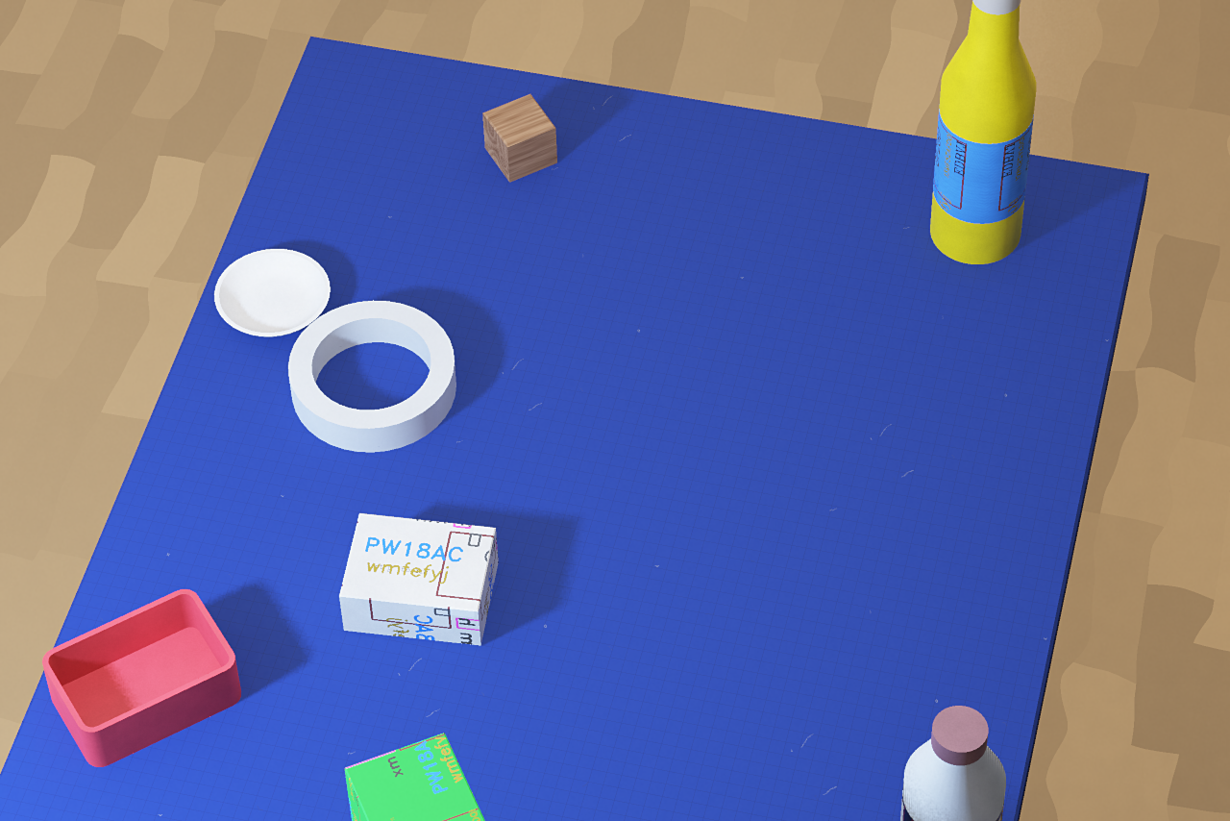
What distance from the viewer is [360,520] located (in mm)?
2124

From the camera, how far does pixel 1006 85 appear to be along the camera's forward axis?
2175 mm

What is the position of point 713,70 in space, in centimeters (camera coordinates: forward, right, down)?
(357.0, 10.1, -34.7)

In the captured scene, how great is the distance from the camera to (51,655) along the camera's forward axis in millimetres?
2065

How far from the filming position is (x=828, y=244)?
2306 mm

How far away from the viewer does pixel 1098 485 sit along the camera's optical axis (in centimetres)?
322.5

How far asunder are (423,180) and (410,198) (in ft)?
0.060

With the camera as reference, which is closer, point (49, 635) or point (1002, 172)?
point (1002, 172)

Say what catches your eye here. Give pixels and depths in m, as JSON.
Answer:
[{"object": "tray", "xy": [142, 678], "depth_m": 2.095}, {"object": "bowl", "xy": [272, 292], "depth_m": 2.284}]

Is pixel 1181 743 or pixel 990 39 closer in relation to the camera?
pixel 990 39

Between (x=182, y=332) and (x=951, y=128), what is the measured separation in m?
1.319

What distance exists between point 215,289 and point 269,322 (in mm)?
42

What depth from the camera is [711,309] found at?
2.273m

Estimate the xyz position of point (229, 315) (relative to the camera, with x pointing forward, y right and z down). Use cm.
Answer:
(226.3, -25.0, -6.1)

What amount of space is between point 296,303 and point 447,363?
12.5 cm

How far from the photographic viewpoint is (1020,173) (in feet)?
7.347

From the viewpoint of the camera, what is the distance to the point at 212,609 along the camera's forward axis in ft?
6.987

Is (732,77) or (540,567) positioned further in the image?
(732,77)
